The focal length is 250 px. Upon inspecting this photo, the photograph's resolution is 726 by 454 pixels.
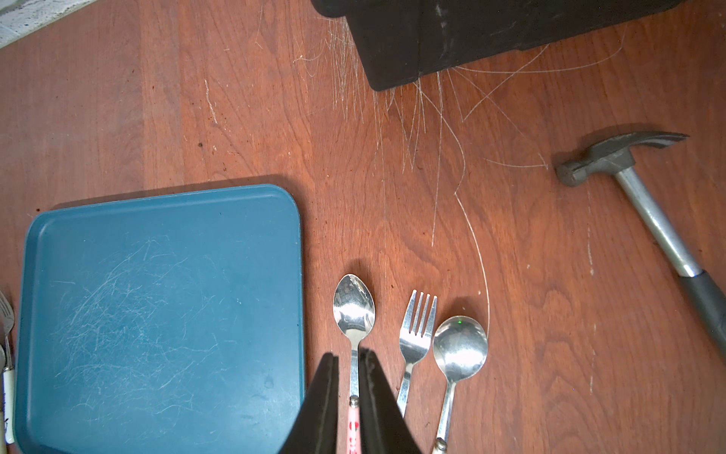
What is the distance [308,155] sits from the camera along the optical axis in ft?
0.780

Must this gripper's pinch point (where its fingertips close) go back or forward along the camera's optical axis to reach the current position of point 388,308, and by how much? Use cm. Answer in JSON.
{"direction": "forward", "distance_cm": 11.2}

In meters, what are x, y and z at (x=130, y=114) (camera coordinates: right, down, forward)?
(-0.265, -0.121, 0.302)

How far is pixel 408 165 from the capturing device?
0.212 metres

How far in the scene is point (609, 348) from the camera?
0.168 meters

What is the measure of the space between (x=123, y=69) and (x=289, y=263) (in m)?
0.318

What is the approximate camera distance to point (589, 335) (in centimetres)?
17.2

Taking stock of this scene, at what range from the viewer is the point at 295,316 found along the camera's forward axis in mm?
226

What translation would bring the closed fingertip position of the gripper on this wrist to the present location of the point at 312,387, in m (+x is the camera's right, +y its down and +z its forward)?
(-0.013, -0.004, -0.017)

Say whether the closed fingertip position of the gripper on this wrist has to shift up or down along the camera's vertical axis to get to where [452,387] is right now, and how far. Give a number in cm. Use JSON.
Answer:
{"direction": "down", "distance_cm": 6.2}

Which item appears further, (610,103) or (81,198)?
(81,198)

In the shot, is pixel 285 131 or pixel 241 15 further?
pixel 241 15

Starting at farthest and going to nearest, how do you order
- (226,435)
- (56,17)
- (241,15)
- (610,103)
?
1. (56,17)
2. (241,15)
3. (226,435)
4. (610,103)

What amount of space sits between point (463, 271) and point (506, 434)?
10.9 cm

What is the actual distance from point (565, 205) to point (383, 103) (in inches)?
6.18

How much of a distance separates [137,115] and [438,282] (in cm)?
37.2

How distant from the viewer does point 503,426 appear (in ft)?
0.591

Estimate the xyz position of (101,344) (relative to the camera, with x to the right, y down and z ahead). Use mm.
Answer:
(-277, 125, 280)

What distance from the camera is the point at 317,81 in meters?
0.241

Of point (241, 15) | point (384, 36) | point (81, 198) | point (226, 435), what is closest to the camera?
point (384, 36)

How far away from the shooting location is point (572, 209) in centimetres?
18.0

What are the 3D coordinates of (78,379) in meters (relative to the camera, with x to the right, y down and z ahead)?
(-0.308, 0.163, 0.285)

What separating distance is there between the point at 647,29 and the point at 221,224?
0.367 metres

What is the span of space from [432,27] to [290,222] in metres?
0.172

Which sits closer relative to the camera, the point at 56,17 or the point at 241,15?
the point at 241,15

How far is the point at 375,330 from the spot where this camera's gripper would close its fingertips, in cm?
11.9

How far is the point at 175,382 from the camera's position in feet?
0.829
